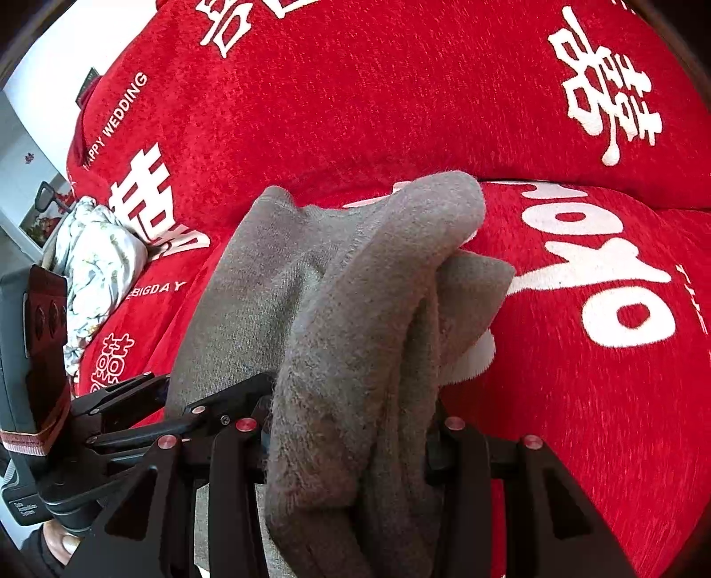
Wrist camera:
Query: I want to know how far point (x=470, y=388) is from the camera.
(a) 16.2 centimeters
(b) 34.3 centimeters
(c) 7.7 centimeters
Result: (a)
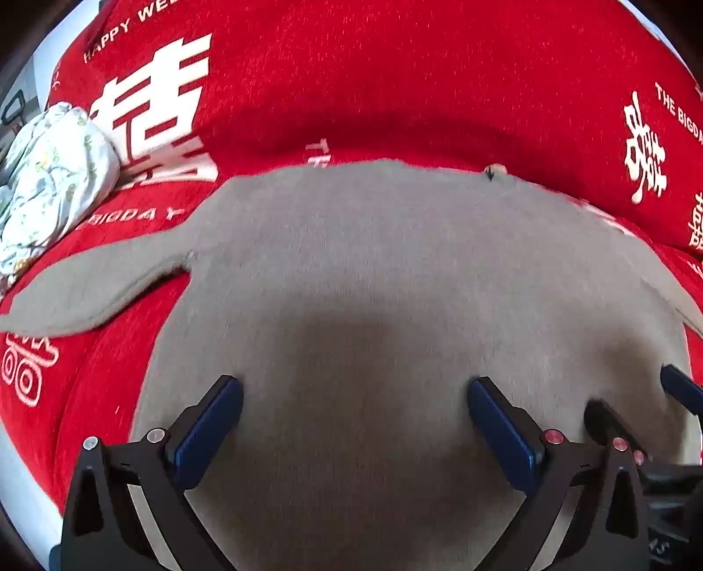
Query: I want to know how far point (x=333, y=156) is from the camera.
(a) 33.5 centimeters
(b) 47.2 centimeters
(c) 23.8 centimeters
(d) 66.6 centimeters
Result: (a)
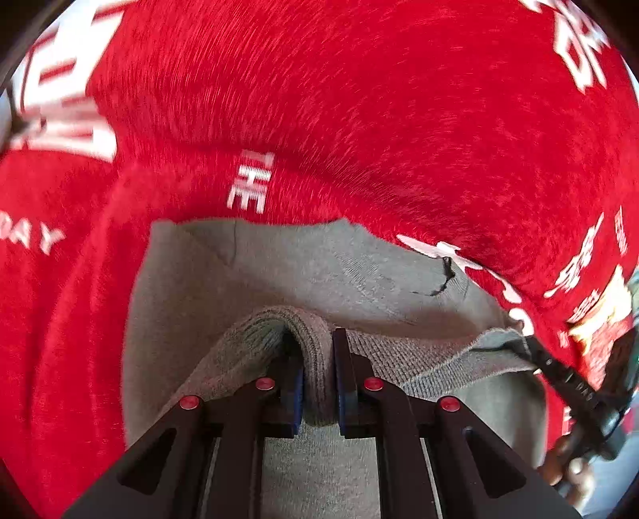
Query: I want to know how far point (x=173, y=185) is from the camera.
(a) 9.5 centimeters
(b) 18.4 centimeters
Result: (b)
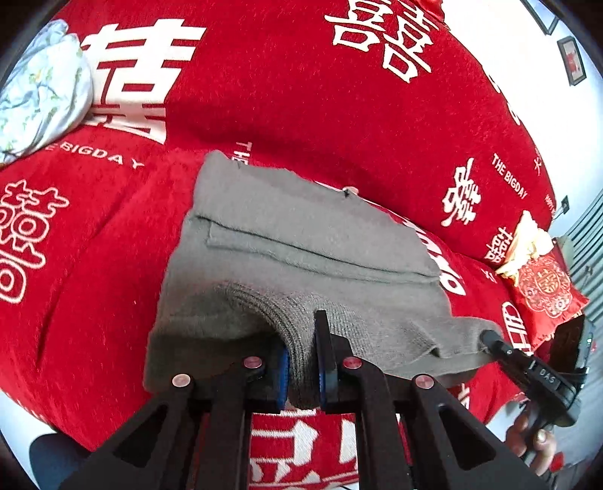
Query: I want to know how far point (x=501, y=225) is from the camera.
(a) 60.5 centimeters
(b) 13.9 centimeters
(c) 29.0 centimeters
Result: (a)
